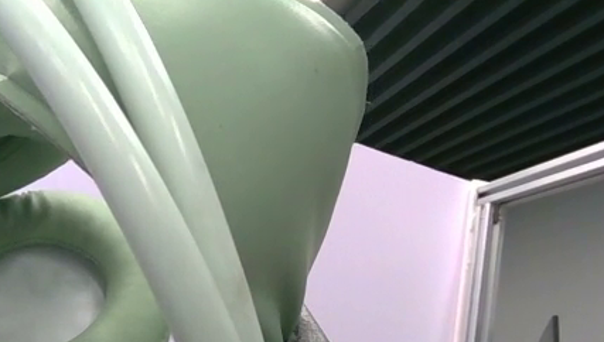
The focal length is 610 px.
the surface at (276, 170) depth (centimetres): 10
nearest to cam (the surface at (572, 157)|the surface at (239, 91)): surface at (239, 91)
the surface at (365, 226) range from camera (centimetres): 80
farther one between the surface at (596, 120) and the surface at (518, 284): surface at (518, 284)
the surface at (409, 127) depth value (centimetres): 351
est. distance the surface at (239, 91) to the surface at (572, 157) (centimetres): 69
